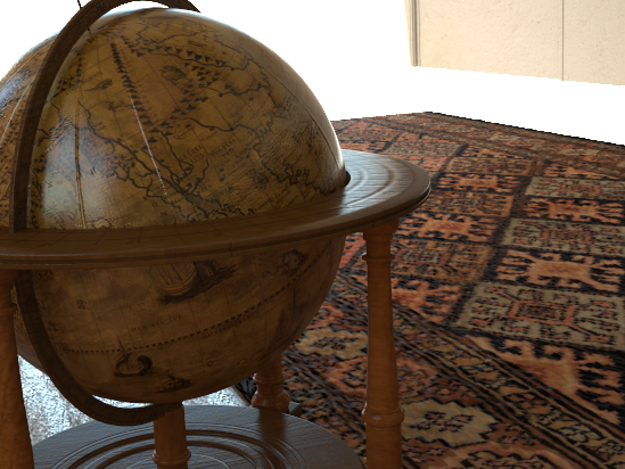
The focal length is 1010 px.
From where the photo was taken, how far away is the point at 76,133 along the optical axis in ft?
6.26

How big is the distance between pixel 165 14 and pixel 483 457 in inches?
65.5

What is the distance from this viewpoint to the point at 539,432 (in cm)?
322

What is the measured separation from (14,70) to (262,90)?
0.53m

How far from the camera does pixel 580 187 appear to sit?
7028 millimetres

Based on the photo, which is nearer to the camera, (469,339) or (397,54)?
(469,339)

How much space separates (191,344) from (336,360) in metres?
1.93

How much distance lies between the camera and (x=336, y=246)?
220 cm

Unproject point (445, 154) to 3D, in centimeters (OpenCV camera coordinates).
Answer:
(112, -68, 866)

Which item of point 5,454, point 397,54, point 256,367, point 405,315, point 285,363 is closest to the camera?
point 5,454

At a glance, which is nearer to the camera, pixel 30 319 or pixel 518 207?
pixel 30 319

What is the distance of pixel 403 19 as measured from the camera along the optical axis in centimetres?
1952

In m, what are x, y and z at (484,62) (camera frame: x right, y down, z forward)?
(2.88, -2.91, 17.19)

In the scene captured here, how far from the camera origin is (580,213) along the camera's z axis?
245 inches

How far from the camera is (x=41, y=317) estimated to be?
1967mm

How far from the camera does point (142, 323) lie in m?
1.96

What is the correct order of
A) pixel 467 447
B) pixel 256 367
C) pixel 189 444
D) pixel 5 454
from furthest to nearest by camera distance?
pixel 467 447, pixel 189 444, pixel 256 367, pixel 5 454

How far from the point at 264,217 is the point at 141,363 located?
0.40 m

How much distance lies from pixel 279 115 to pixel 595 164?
6215 mm

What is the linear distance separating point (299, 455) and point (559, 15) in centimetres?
1340

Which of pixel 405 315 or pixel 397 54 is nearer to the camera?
pixel 405 315

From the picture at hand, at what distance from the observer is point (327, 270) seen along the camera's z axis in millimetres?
2189

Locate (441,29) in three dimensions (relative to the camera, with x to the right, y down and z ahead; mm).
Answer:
(2319, -3724, 18407)
